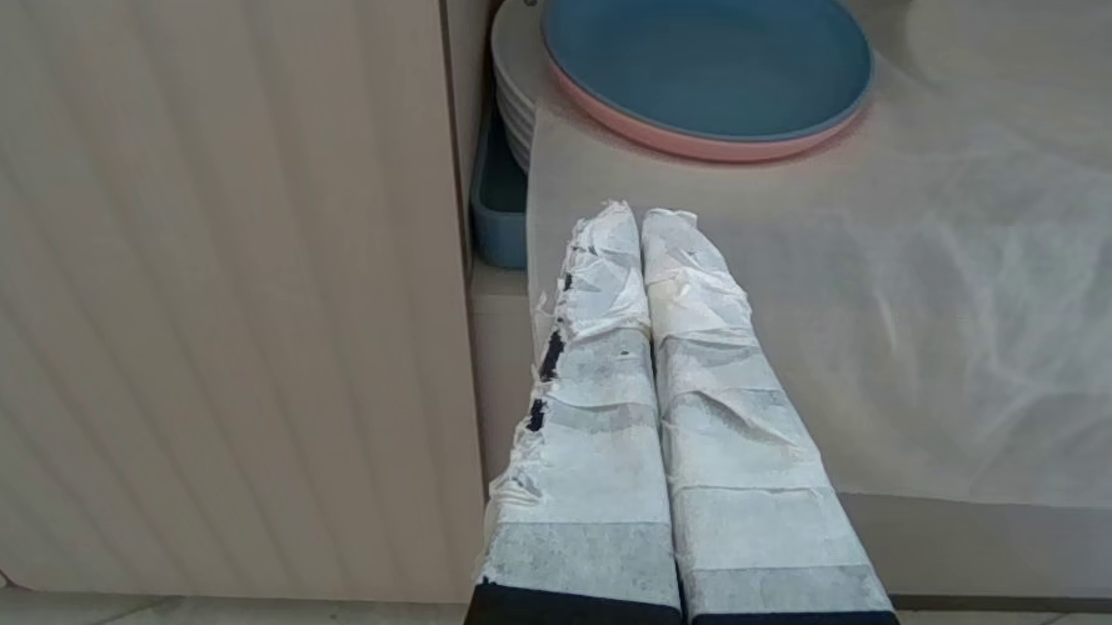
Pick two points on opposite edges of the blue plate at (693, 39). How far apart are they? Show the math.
True span ≈ 19.1 cm
Opposite edges: (544, 10), (871, 75)
Span in the image = √((871 − 544)² + (75 − 10)²) = 333 px
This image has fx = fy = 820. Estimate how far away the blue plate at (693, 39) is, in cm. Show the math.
Depth = focal length × true span / span in the image = 820 × 19.1 / 333 = 47.0 cm
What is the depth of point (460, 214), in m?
0.376
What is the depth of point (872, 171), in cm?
43.4
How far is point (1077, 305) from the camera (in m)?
0.441
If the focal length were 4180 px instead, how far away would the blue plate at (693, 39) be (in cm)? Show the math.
Depth = focal length × true span / span in the image = 4180 × 19.1 / 333 = 239.8 cm
